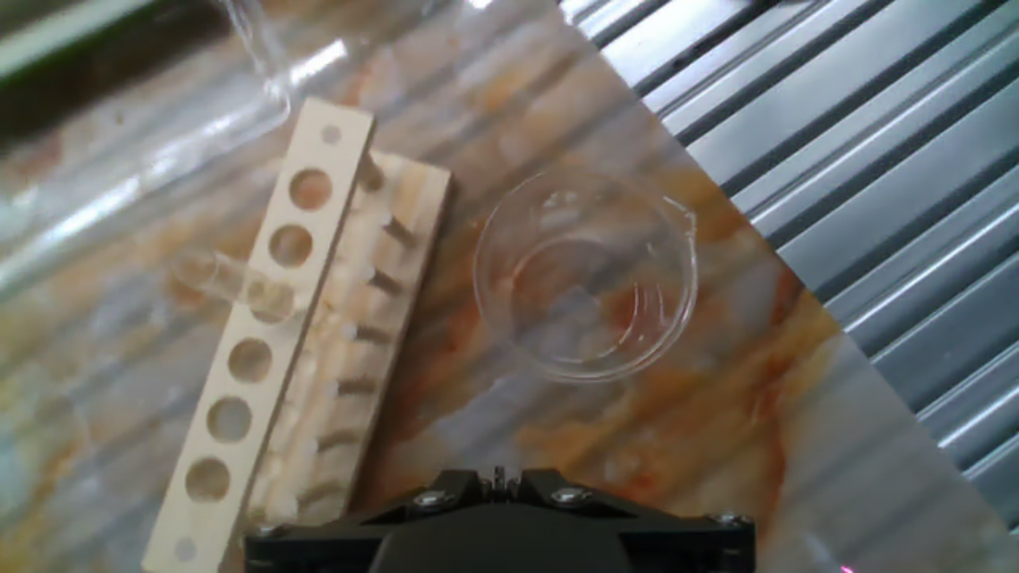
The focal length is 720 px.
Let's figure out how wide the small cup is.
13.0 cm.
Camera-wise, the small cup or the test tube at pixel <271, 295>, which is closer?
The test tube.
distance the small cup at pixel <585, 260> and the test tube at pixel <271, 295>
17.7 cm.
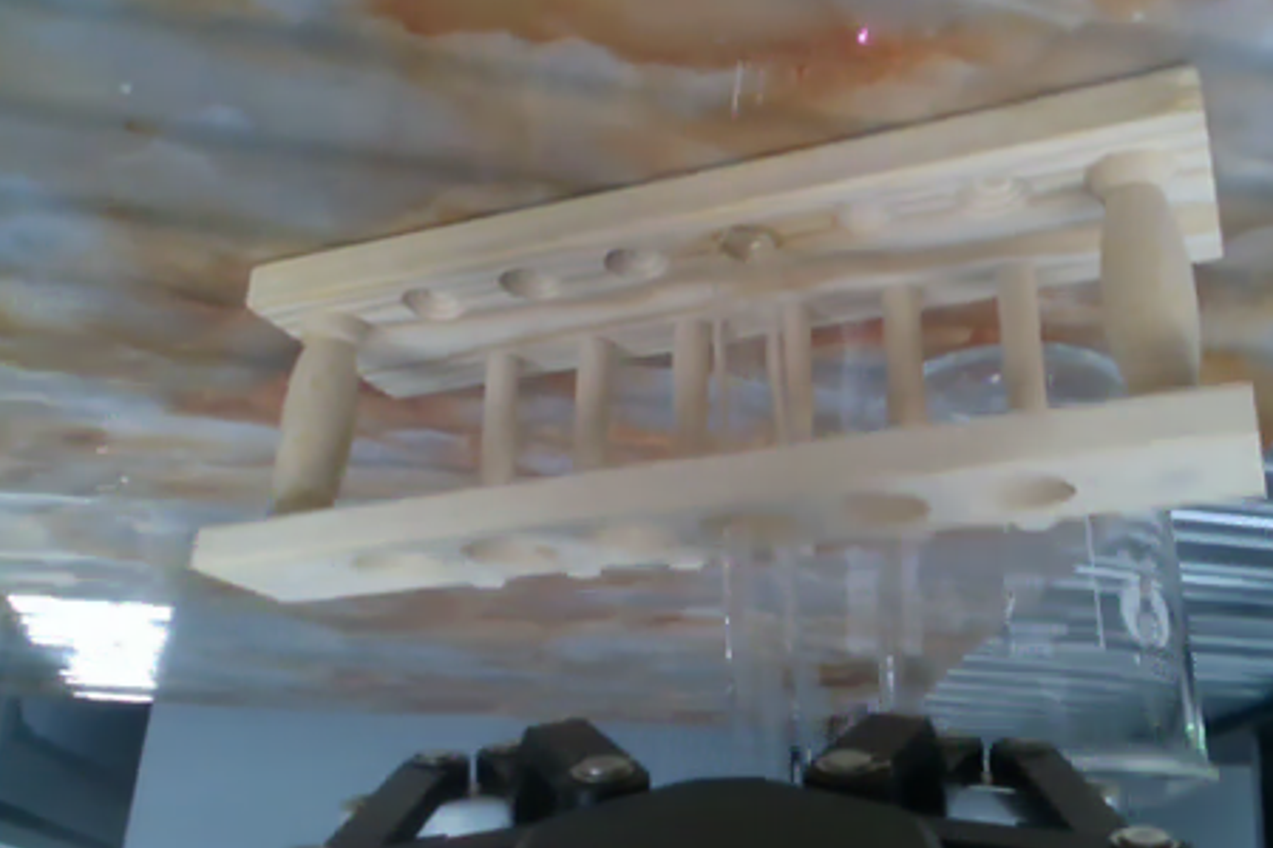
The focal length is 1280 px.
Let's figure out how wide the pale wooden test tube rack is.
8.5 cm.
